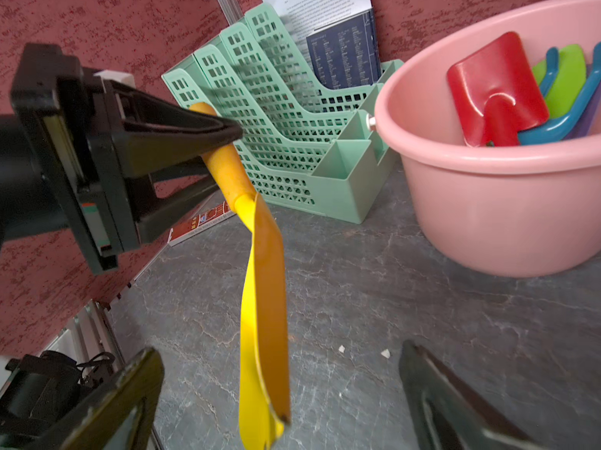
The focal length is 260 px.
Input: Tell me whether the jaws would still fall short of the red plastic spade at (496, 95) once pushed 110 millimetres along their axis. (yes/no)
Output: yes
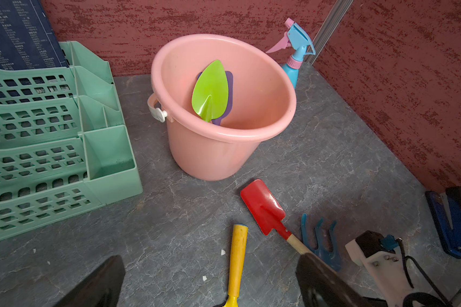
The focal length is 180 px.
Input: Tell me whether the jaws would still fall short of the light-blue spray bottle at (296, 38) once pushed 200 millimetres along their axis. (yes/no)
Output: yes
